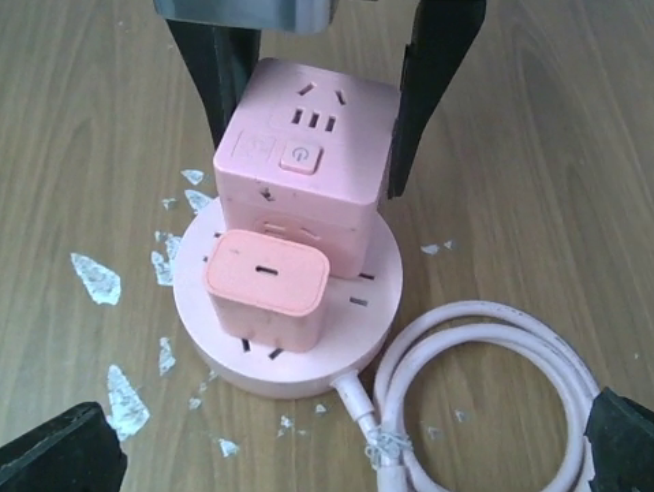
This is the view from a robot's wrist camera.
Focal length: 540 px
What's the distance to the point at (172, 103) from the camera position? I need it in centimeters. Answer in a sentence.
The camera sees the point at (172, 103) at a depth of 32.3 cm.
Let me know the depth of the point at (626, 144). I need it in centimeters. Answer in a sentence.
Seen from the camera, the point at (626, 144) lies at a depth of 31.0 cm.
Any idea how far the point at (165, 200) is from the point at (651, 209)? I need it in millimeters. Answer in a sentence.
The real-world distance between the point at (165, 200) and the point at (651, 209) is approximately 267 mm.
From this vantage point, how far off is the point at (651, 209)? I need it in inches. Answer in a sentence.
In this image, the depth of the point at (651, 209) is roughly 11.3 in.
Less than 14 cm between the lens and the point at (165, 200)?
no
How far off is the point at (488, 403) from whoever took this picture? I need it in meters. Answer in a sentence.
From the lens, the point at (488, 403) is about 0.238 m away.
